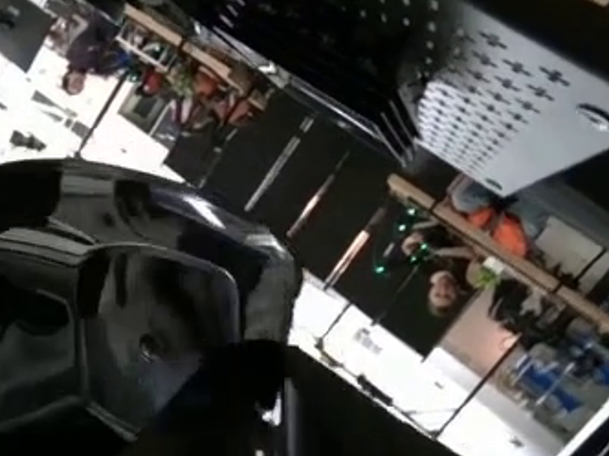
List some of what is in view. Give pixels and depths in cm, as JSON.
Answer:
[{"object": "glossy rounded-square mini plate", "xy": [129, 350], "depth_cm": 13.0}]

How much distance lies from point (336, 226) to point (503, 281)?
1379 mm

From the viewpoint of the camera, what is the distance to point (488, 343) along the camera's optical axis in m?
3.649

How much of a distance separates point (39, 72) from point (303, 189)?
1.971m

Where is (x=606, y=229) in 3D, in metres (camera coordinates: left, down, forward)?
(-1.234, 0.015, 2.668)

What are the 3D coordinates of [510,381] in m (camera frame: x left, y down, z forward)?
(-1.327, 1.011, 4.036)

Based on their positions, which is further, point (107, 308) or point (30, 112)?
point (30, 112)

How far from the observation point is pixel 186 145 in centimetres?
385.3

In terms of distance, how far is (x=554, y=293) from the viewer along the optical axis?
2.848 m

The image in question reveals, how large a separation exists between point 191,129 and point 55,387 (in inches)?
149.81

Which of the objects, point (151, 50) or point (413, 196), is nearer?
point (413, 196)

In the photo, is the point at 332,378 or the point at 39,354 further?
the point at 39,354

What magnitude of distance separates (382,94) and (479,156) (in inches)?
4.39

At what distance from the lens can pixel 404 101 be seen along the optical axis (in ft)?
0.623

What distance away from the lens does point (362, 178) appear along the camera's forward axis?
420.7 cm

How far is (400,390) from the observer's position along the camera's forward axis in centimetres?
389.0

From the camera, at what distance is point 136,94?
3744 mm

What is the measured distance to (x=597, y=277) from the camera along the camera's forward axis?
3133 mm
